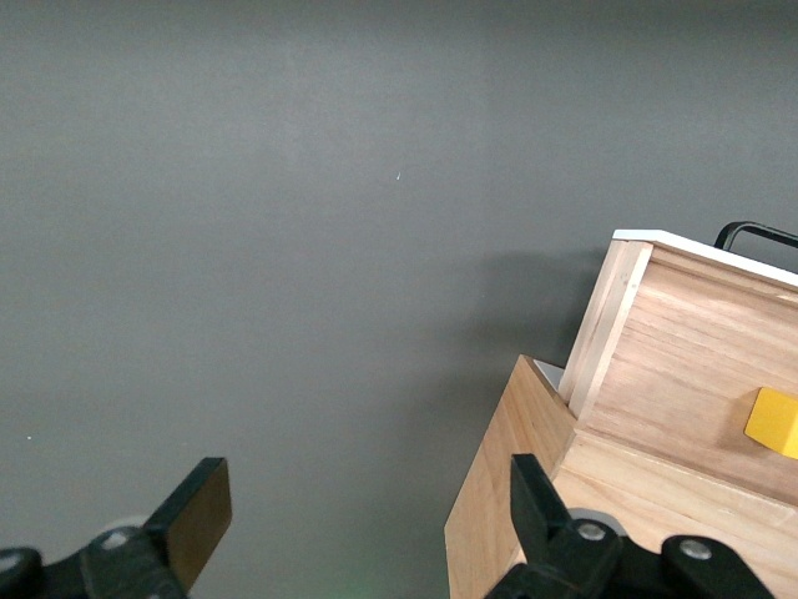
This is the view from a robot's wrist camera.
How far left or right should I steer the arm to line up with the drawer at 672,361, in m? Best guess: 0.264 m to the right.
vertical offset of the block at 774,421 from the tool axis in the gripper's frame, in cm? You'd move 6.3 cm down.
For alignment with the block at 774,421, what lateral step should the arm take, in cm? Should be 33.9 cm to the right.
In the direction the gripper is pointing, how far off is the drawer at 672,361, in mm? 289 mm along the approach axis.
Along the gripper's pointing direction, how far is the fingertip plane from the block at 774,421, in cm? Looks like 25.6 cm.
